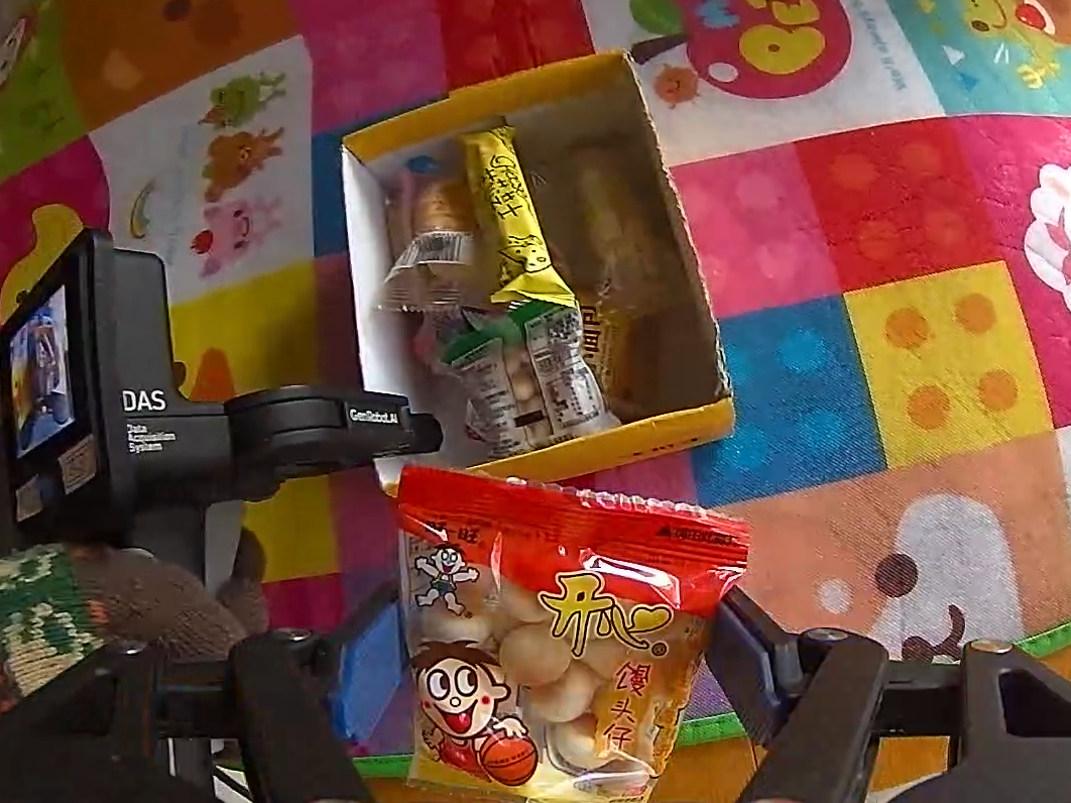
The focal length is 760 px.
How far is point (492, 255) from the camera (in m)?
0.34
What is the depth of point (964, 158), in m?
0.37
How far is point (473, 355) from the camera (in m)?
0.35
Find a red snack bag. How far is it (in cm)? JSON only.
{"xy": [560, 611], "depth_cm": 12.2}
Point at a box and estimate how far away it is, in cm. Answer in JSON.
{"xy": [555, 106], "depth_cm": 36.6}
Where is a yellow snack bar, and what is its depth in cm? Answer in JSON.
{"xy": [526, 274], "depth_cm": 32.1}
